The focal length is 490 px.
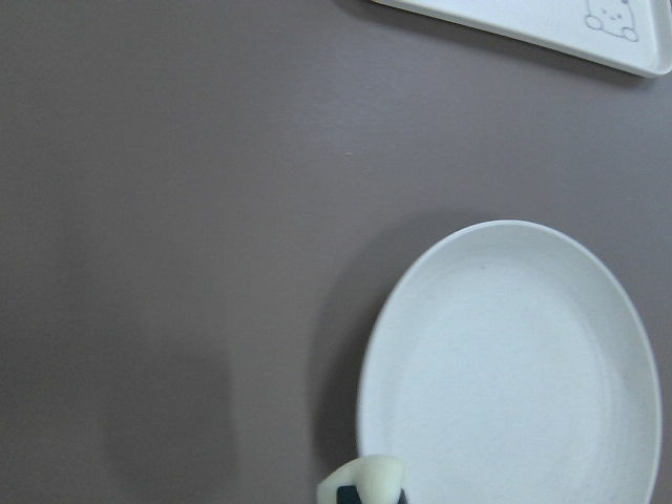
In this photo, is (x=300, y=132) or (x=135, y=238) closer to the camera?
(x=135, y=238)

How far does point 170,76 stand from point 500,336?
231 mm

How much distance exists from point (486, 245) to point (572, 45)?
0.184 m

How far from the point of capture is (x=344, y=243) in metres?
0.264

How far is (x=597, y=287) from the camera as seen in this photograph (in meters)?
0.300

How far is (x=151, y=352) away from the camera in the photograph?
0.218m

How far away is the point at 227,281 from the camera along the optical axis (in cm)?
23.7

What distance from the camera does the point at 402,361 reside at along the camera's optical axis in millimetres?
256

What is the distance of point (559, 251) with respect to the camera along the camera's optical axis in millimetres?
293

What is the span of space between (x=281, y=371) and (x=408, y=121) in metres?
0.166

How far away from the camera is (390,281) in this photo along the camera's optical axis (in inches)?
10.62

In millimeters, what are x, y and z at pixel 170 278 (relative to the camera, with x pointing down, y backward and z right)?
(11, -228, -77)

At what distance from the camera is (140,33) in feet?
0.807

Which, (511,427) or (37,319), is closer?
(37,319)

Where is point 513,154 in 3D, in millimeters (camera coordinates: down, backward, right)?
(-66, -324, 118)

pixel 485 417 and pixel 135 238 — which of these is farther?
pixel 485 417

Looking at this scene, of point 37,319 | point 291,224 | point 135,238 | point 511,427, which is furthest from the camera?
point 511,427

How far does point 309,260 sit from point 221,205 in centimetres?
5.3

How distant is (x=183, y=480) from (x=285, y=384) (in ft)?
0.196

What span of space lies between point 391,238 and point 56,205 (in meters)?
0.167

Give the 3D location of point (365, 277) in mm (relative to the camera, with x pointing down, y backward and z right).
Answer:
(12, -265, 16)

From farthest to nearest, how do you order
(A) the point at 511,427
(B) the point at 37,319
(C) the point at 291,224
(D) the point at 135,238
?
(A) the point at 511,427
(C) the point at 291,224
(D) the point at 135,238
(B) the point at 37,319

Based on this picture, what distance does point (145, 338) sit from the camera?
0.716ft
